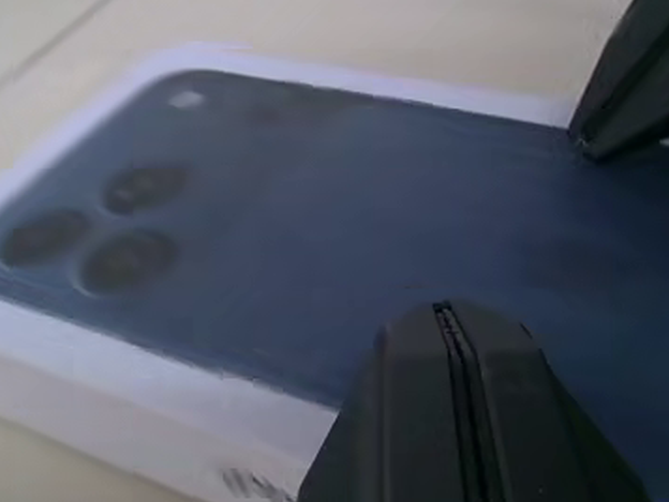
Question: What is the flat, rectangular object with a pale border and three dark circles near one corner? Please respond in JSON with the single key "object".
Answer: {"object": "phone box"}

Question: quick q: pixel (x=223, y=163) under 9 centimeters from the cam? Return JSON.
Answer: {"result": false}

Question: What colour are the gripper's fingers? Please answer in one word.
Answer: Black

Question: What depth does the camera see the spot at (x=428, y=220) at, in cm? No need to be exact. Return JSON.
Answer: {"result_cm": 12}

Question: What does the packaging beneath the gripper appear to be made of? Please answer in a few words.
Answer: Printed cardboard

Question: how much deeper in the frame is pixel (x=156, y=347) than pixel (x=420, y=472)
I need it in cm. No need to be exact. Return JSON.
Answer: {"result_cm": 5}

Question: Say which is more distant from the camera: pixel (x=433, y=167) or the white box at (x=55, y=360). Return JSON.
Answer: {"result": "pixel (x=433, y=167)"}

